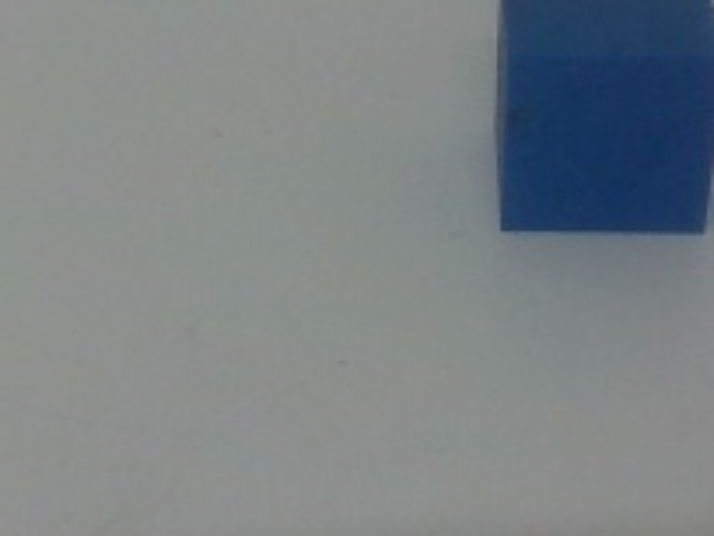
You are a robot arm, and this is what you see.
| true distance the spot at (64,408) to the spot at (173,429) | 2.5 centimeters |
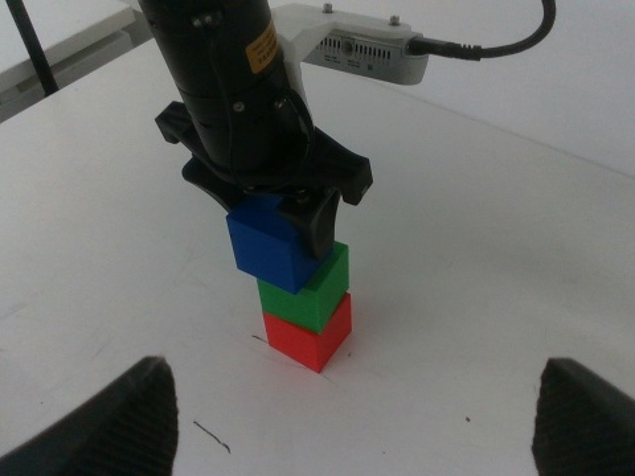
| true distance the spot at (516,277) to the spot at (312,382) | 20.9 centimeters |
